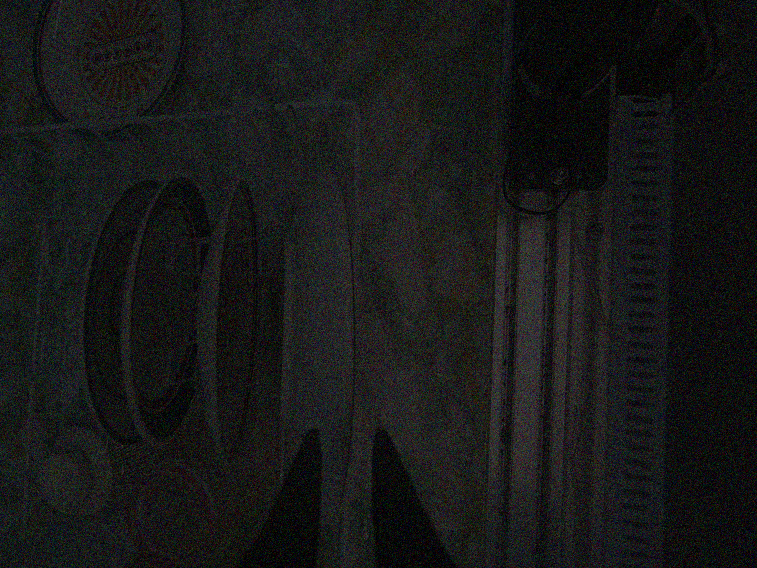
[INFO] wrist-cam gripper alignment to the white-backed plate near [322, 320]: 0.8 centimeters left and 0.7 centimeters up
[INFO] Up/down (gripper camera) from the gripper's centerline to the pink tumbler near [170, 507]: down
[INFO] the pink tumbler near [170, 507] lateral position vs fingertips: 11.4 centimeters left
